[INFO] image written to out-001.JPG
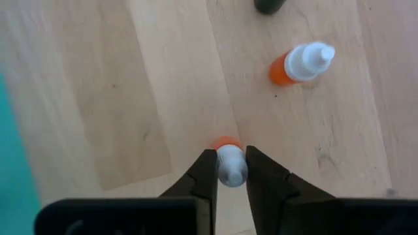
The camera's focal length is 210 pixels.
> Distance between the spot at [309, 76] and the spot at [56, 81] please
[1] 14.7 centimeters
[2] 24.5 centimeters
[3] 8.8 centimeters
1
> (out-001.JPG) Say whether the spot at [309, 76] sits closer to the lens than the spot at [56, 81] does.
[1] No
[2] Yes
2
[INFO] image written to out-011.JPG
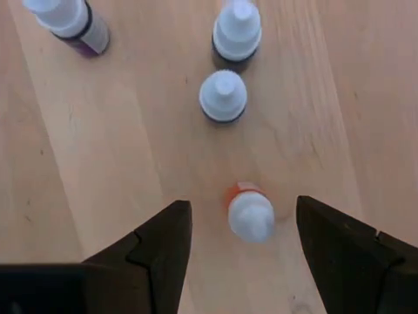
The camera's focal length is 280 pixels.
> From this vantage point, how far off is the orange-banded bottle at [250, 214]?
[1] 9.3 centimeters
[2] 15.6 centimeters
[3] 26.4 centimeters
1
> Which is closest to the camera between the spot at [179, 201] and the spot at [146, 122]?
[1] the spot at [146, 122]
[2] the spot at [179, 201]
2
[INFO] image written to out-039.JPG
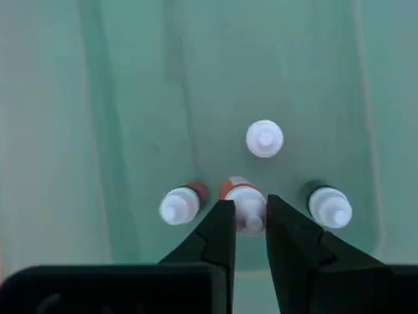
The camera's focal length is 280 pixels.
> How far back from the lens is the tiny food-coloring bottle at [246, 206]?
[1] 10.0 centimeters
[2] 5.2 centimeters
1
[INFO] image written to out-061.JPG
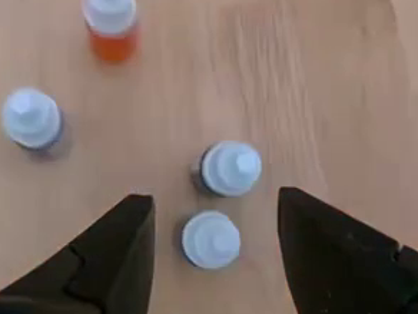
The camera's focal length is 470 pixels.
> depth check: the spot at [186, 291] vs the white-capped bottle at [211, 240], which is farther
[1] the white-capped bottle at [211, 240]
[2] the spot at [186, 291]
2
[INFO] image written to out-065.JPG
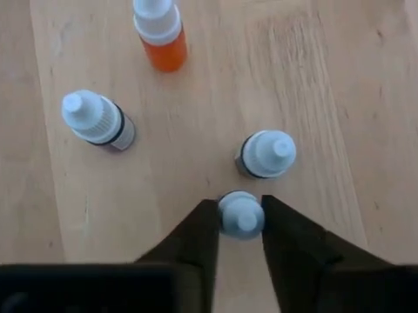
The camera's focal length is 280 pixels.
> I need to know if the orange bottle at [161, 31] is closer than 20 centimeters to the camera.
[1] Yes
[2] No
1
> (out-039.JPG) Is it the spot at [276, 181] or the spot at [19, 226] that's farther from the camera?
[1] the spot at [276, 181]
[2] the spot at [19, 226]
2
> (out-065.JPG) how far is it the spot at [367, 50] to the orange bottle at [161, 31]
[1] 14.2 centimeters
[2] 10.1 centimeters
2
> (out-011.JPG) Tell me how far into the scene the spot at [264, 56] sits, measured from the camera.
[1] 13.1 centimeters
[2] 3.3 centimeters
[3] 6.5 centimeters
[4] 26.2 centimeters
1
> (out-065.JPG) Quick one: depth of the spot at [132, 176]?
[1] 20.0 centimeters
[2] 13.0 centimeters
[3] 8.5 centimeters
2
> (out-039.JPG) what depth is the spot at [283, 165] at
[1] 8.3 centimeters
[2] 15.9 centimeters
2
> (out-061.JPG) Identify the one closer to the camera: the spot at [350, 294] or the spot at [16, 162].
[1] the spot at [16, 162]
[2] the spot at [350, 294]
2
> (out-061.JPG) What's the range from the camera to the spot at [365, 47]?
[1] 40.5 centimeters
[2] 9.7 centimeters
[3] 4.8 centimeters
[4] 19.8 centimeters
4
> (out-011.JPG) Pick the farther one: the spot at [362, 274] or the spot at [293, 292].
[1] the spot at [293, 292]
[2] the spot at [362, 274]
1
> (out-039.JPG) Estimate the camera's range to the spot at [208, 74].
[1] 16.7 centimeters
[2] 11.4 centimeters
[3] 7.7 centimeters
1
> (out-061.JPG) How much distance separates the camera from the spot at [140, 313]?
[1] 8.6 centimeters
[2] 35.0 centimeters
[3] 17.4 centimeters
1
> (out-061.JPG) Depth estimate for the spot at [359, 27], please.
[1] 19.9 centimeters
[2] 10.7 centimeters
1
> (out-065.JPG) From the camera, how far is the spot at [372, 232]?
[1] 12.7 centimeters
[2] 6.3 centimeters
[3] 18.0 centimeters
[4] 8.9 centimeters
1
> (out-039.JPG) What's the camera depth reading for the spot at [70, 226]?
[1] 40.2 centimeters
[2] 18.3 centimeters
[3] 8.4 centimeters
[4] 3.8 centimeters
2
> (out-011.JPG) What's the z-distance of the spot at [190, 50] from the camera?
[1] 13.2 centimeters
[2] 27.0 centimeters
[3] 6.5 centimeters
1
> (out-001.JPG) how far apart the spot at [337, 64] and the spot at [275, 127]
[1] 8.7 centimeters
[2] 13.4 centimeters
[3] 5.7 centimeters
3
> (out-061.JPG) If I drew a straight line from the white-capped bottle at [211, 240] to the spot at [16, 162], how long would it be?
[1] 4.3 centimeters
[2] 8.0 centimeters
2
